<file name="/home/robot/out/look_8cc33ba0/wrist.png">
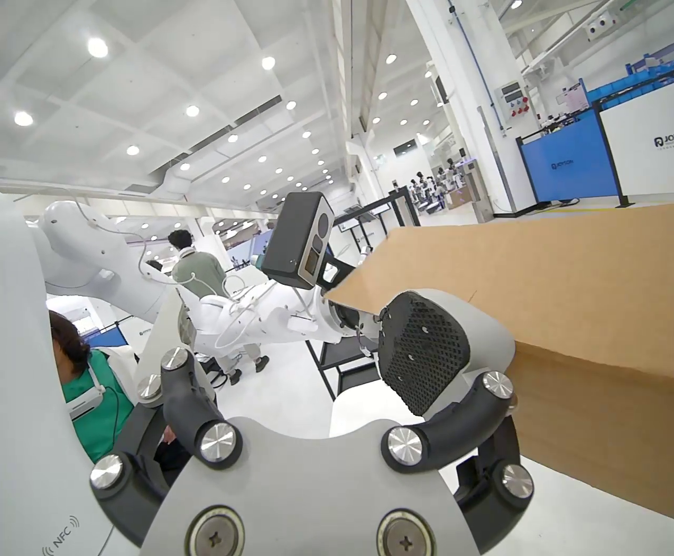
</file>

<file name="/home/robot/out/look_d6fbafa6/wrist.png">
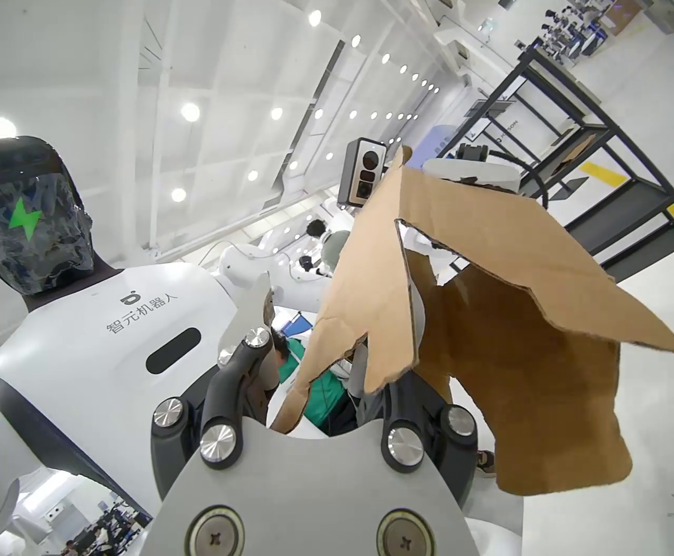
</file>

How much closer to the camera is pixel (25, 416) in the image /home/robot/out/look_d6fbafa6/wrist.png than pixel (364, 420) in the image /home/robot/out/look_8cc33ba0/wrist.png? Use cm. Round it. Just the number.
31

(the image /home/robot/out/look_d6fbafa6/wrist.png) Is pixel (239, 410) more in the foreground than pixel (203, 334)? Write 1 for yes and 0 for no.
1

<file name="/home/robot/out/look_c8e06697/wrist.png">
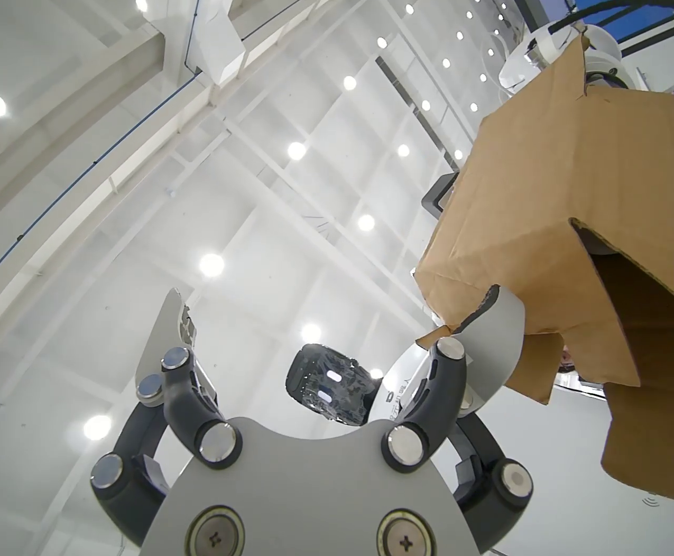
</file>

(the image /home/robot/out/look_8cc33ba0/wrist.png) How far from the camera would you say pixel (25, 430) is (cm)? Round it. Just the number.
19

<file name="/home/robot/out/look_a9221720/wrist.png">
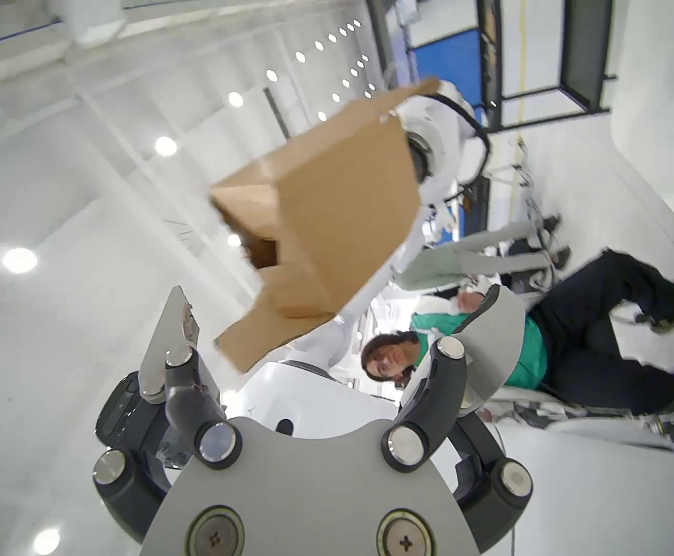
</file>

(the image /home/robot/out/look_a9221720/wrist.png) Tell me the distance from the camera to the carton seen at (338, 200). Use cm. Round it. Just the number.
13

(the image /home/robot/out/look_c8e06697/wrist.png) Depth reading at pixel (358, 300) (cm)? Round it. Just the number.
524

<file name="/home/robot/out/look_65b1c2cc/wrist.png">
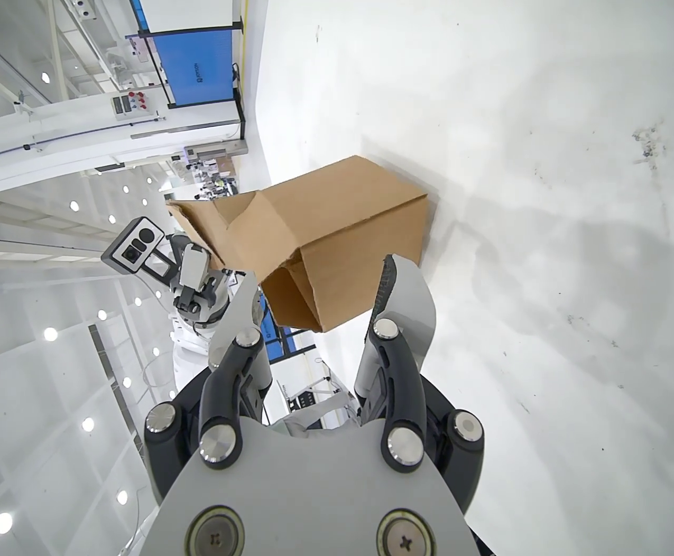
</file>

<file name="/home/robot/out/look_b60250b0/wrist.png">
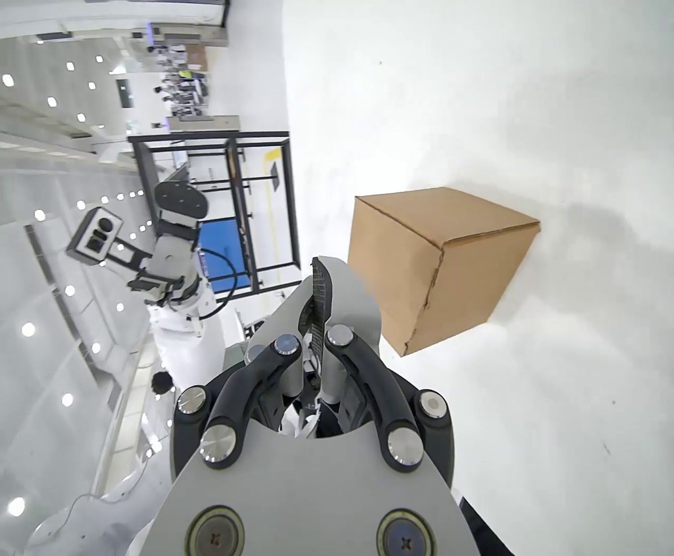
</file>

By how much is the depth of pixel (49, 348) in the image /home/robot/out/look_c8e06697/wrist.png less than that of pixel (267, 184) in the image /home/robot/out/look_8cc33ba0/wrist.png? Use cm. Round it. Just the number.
285

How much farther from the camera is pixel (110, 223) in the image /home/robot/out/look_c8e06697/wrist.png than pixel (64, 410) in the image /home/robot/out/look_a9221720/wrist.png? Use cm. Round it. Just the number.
85

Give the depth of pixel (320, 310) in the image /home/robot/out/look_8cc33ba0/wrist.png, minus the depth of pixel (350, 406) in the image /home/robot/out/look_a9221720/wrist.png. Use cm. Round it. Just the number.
-8

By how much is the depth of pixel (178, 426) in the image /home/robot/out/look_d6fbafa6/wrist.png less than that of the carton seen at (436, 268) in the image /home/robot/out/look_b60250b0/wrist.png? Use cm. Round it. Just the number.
7

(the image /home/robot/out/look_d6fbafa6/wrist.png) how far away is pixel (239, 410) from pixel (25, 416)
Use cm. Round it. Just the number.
33

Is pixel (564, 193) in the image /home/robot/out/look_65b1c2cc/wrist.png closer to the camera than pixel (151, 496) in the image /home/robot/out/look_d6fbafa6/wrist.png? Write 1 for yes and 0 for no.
1

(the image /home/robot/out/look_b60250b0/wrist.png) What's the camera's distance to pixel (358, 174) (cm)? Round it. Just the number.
32

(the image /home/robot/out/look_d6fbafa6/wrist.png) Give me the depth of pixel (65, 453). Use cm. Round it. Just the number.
22

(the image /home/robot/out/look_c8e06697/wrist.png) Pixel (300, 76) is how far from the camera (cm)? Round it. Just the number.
488

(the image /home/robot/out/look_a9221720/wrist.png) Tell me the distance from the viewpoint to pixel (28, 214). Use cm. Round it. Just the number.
261

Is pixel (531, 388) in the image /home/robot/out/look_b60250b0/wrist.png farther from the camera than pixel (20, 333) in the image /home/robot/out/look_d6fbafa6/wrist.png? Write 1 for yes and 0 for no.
0

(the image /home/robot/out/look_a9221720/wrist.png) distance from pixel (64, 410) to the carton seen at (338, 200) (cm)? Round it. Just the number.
469

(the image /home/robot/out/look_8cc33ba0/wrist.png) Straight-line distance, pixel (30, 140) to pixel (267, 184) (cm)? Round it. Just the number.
398

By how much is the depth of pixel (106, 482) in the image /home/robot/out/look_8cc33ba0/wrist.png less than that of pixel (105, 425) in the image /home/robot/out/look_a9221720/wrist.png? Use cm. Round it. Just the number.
37

